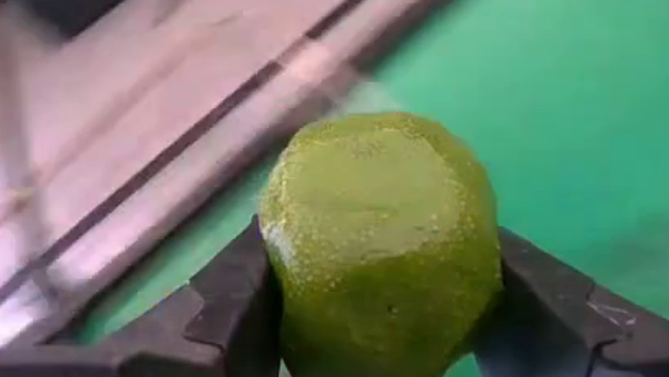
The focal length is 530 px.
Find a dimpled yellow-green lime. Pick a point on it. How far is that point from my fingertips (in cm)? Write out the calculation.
Where the fingertips would meet: pixel (375, 239), depth ≈ 11.0 cm
Dimpled yellow-green lime: pixel (377, 207), depth ≈ 8.3 cm
Forward = object depth - fingertip depth = 8.3 - 11.0 = -2.7 cm
Right of the fingertips ≈ -0.2 cm
Down from the fingertips ≈ -1.0 cm
Distance = sqrt(forward^2 + right^2 + down^2) = sqrt((-2.7)^2 + (-0.2)^2 + (-1.0)^2) = 2.9 cm
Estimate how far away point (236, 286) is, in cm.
7.5
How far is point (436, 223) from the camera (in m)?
0.080
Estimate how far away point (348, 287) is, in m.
0.078
